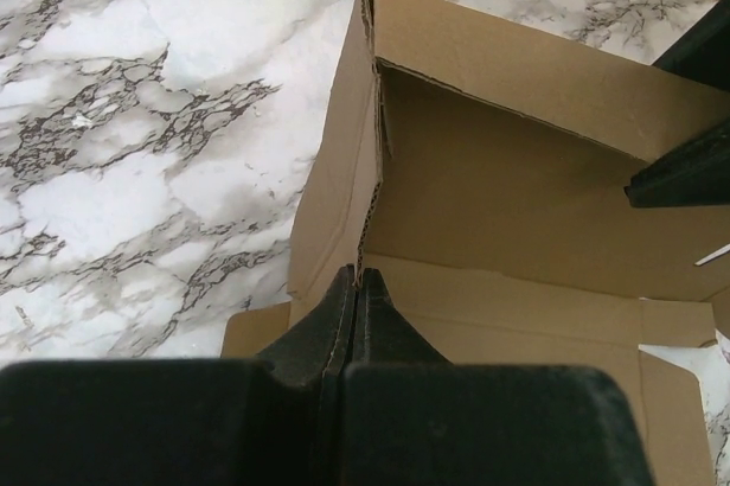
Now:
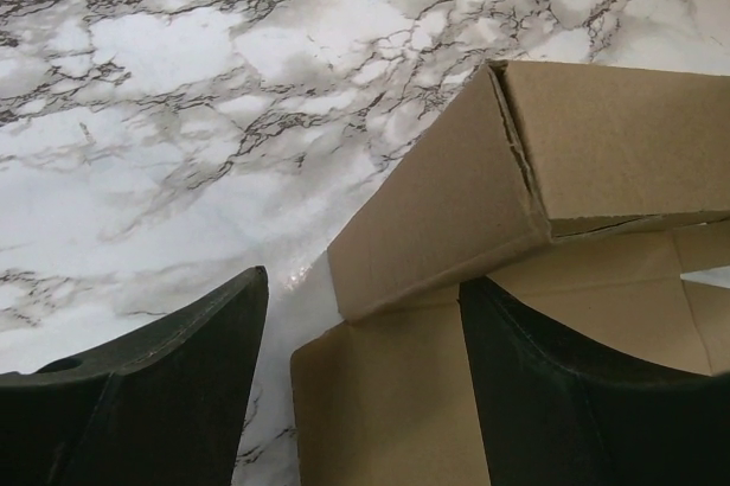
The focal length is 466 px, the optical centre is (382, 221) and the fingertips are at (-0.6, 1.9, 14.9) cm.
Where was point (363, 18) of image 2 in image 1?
[303, 132]
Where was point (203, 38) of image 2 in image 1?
[137, 187]
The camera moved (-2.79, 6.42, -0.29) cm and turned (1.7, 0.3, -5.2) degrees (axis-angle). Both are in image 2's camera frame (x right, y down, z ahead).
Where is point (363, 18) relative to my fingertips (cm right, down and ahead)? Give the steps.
Same point in image 1: (303, 132)
Lens distortion: small
Corrected for the turn = (303, 132) rotated by (-1.7, -0.3, 5.2) degrees = (309, 139)
Parallax in y = 139 - 18 = 121 px
Pixels from centre = 139 - 221 = -82 px
Depth = (focal length · move down - pixels from centre · move ahead) / parallax = (466 · 6.42 - (-82) · (-0.29)) / 121 = (2991.72 - 23.78) / 121 = 2967.94 / 121 = 24.5 cm
Right of the camera = (x - centre x) · depth / focal length = (363 - 382) · 24.5 / 466 = -1.0 cm
Down from the camera = (y - centre y) · depth / focal length = (18 - 221) · 24.5 / 466 = -10.7 cm
From the fingertips = (right, down, depth) - fingertips = (-1.0, -10.7, 24.5) - (-0.6, 1.9, 14.9) = (-0.4, -12.6, 9.6) cm
Between the fingers? no
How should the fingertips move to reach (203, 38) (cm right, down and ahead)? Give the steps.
Same point in image 1: (137, 187)
Lens distortion: small
Corrected for the turn = (137, 187) rotated by (-1.7, -0.3, 5.2) degrees = (138, 179)
Parallax in y = 179 - 38 = 141 px
Pixels from centre = 179 - 221 = -42 px
Depth = (focal length · move down - pixels from centre · move ahead) / parallax = (466 · 6.42 - (-42) · (-0.29)) / 141 = (2991.72 - 12.18) / 141 = 2979.54 / 141 = 21.1 cm
Right of the camera = (x - centre x) · depth / focal length = (203 - 382) · 21.1 / 466 = -8.1 cm
Down from the camera = (y - centre y) · depth / focal length = (38 - 221) · 21.1 / 466 = -8.3 cm
From the fingertips = (right, down, depth) - fingertips = (-8.1, -8.3, 21.1) - (-0.6, 1.9, 14.9) = (-7.5, -10.2, 6.2) cm
Between the fingers? no
